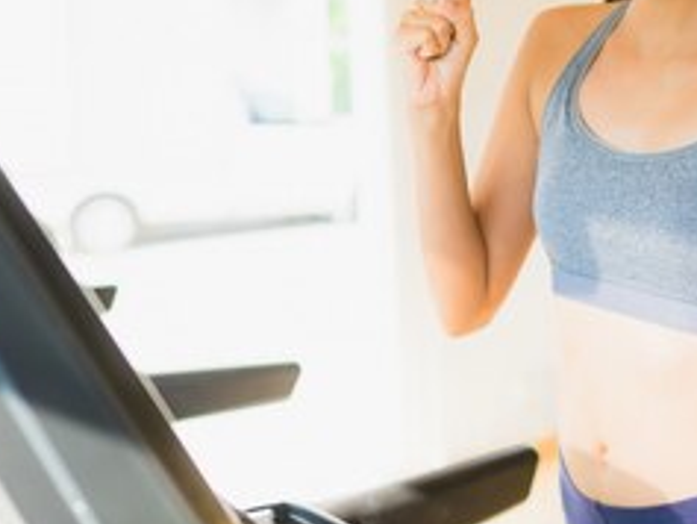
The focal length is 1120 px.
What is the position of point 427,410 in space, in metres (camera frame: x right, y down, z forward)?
(0.24, 0.43, 3.24)

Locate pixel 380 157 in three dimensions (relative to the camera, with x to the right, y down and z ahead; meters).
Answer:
(0.10, -0.29, 3.11)

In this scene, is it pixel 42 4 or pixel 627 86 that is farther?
pixel 42 4

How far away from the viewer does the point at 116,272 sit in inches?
224

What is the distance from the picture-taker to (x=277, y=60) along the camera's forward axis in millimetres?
6494

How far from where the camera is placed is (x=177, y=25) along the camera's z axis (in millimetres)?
6151

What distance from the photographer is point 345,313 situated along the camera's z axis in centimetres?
499

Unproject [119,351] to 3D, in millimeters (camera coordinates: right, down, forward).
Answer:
(-107, 42, 548)

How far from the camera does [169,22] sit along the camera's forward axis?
6118 millimetres

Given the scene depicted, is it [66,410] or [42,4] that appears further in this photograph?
[42,4]

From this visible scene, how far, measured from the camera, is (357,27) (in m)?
3.07

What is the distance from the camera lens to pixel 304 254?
5894 millimetres

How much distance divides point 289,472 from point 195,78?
330 cm

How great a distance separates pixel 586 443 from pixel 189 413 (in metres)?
0.55

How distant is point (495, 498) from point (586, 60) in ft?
1.59

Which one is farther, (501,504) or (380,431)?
(380,431)

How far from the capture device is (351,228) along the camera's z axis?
20.5ft

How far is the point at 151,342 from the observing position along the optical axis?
4648 millimetres

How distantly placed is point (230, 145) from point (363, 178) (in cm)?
316

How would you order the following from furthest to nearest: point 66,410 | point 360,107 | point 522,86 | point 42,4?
point 42,4 → point 360,107 → point 522,86 → point 66,410

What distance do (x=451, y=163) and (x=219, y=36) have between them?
5452mm

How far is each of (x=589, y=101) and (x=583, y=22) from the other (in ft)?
0.45

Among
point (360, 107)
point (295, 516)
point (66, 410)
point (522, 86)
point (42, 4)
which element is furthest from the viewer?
point (42, 4)
